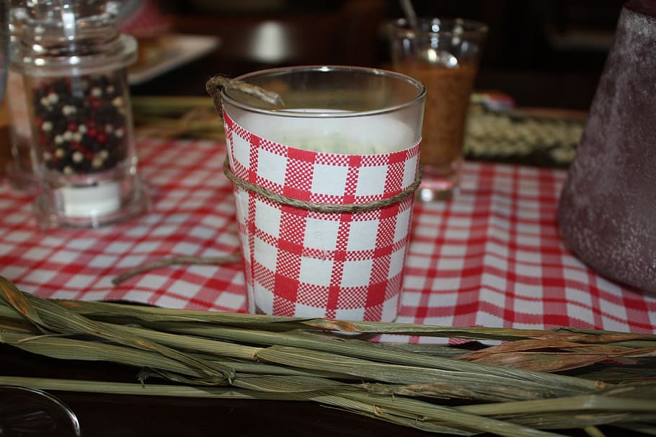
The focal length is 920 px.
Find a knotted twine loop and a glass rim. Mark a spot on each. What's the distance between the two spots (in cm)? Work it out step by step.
Knotted twine loop: at (272, 195), depth ≈ 32.3 cm
Glass rim: at (329, 113), depth ≈ 31.1 cm
Offset in the image plane ≈ 3.4 cm
Depth offset = 32.3 - 31.1 = 1.2 cm
Total distance = sqrt(offset in the image plane^2 + depth offset^2) = sqrt(3.4^2 + 1.2^2) = 3.6 cm
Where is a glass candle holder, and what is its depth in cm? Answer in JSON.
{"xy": [325, 187], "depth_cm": 31.8}
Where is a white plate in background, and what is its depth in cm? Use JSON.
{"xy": [173, 56], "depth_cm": 68.3}
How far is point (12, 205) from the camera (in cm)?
45.2
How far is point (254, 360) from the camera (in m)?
0.319
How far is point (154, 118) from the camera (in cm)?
56.1
